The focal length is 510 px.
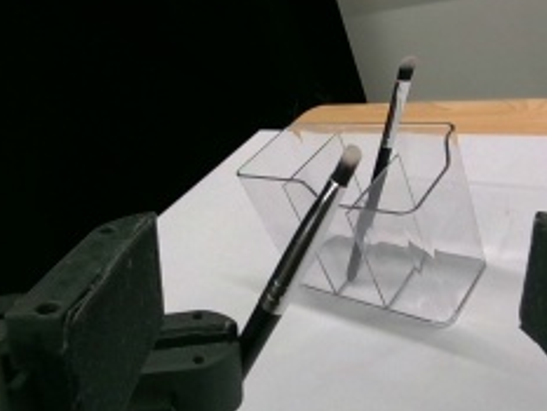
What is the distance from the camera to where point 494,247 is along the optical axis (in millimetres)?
325

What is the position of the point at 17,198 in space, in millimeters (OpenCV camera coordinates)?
(-521, -14, 1065)

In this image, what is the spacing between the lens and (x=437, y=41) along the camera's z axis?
1.485m

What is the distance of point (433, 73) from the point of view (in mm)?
1561

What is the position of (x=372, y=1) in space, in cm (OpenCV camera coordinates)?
(29.4, -60.5, 150.4)

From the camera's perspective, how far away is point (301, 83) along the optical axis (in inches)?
61.01

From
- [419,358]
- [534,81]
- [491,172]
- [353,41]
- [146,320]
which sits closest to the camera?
[146,320]

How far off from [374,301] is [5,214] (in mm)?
952

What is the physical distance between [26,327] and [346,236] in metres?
0.241

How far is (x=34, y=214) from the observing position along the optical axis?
3.577 ft

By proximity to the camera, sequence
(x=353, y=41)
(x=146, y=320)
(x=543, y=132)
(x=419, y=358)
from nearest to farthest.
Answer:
(x=146, y=320) → (x=419, y=358) → (x=543, y=132) → (x=353, y=41)

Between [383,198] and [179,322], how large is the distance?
18.3cm

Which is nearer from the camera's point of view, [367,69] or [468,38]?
[468,38]

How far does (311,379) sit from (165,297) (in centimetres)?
17.7

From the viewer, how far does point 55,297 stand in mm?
69

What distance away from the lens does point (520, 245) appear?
31.7cm

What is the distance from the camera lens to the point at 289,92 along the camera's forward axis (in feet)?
5.026

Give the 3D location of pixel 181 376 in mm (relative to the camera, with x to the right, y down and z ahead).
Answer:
(-23, 43, 130)

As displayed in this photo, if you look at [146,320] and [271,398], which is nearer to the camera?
[146,320]

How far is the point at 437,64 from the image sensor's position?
153.6cm

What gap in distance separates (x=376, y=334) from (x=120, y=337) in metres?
0.250

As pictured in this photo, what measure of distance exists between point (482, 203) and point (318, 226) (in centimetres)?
26.8
